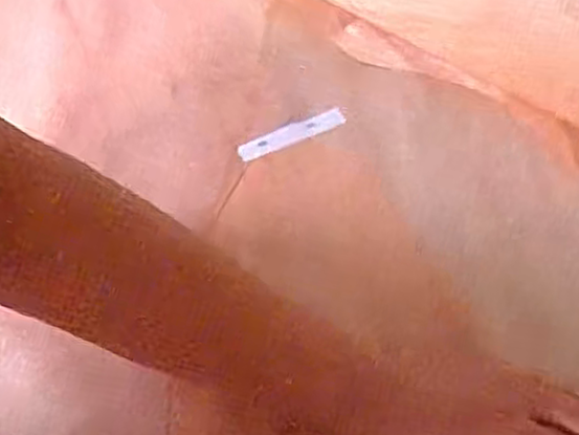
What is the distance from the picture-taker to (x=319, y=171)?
47.5 centimetres

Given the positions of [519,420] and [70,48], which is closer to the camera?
[519,420]

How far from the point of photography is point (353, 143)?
480 millimetres

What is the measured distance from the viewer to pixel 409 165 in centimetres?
46.6

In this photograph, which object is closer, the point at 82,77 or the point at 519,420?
the point at 519,420

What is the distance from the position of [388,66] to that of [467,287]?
166mm

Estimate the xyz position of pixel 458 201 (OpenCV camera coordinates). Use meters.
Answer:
(0.102, -0.010, 0.451)

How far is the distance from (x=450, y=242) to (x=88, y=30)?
0.982 feet

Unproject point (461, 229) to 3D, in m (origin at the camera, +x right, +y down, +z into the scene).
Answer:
(0.103, 0.007, 0.446)

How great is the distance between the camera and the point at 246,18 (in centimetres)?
53.5

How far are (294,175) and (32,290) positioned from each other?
18.1cm

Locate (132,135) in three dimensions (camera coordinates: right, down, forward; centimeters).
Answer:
(-10.1, -5.3, 49.8)

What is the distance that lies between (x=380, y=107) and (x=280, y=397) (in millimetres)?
214

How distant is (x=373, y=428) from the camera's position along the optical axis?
1.153ft

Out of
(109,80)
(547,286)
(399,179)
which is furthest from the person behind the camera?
(109,80)

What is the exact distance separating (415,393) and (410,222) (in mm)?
131

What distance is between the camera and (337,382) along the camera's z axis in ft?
1.168

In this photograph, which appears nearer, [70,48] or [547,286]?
[547,286]

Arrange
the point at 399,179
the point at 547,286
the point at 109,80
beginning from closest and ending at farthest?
the point at 547,286
the point at 399,179
the point at 109,80

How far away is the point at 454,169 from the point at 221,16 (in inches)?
8.03

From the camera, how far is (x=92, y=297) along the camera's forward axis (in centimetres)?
35.7

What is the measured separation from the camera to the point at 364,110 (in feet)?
1.608

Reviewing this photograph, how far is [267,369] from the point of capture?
360 millimetres
